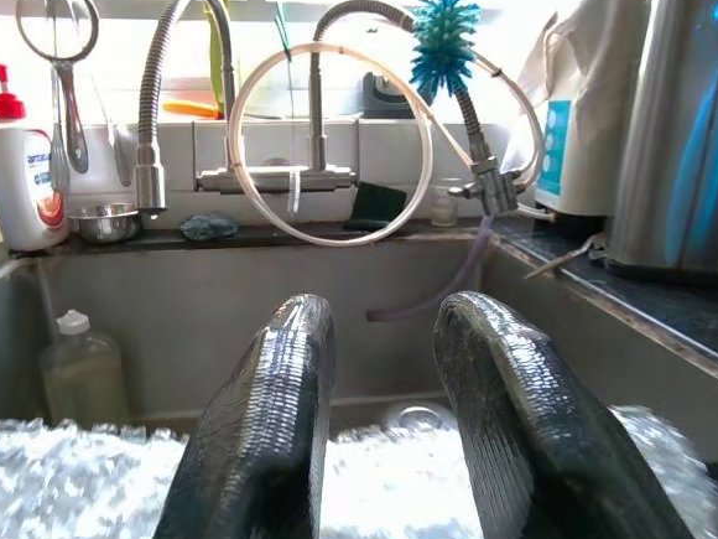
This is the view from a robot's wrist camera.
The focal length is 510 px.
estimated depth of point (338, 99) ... 668mm
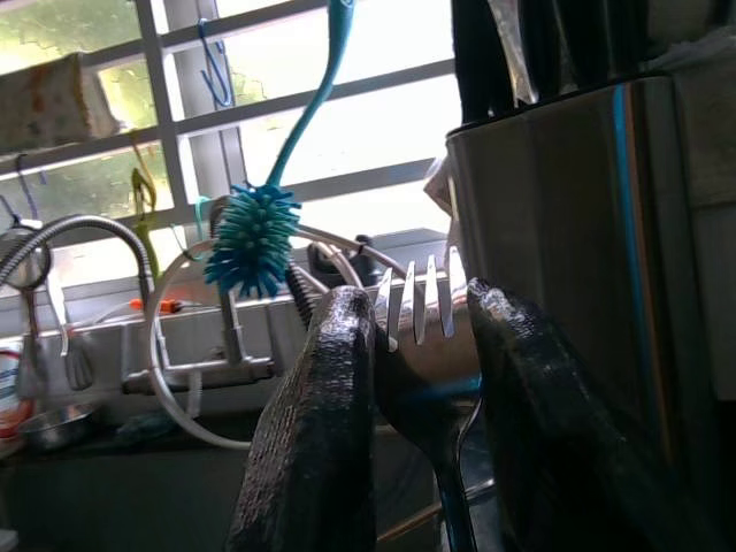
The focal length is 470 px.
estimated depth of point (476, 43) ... 251mm
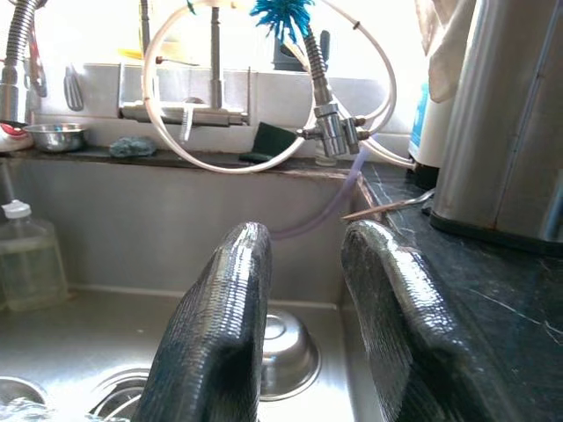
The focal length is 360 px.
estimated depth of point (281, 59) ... 548mm
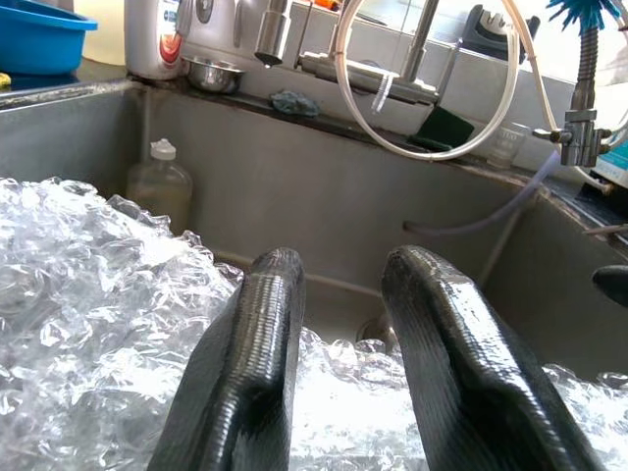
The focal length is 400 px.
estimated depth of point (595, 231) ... 394mm
